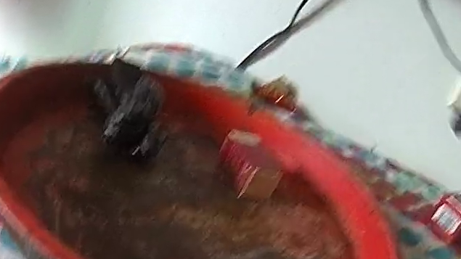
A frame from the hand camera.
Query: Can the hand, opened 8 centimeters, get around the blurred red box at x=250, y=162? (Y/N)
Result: Y.
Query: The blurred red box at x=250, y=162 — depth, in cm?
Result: 37.6 centimeters.
